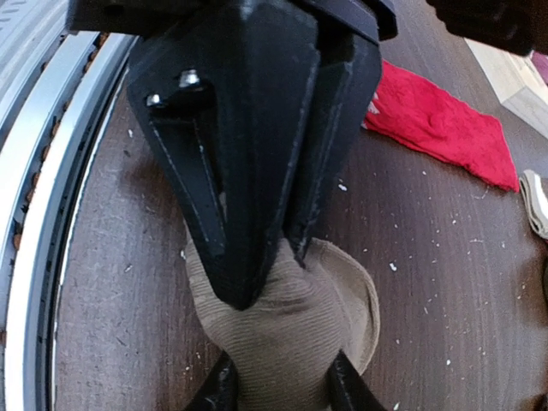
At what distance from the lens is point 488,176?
0.653ft

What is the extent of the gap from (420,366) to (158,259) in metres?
0.14

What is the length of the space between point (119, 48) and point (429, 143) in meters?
0.21

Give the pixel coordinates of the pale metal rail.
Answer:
(25, 256)

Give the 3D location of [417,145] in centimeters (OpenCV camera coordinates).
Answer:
(9.6, -3.9, 18.2)

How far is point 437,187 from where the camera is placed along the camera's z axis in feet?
0.58

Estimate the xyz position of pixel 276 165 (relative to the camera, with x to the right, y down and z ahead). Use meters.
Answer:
(0.000, -0.008, 0.062)

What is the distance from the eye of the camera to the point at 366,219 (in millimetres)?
148

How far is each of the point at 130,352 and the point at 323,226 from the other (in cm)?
10.2

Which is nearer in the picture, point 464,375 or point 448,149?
point 464,375

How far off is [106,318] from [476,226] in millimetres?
232

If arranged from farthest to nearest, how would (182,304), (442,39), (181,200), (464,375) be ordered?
(442,39) > (464,375) > (182,304) > (181,200)

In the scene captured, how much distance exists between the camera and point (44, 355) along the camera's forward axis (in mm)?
78

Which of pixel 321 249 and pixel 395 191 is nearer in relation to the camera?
pixel 321 249

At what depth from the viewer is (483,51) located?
31.5 cm

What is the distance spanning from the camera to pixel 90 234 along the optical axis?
0.334 feet

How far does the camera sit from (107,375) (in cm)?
8.4

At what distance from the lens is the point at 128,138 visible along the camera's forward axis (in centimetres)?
12.2
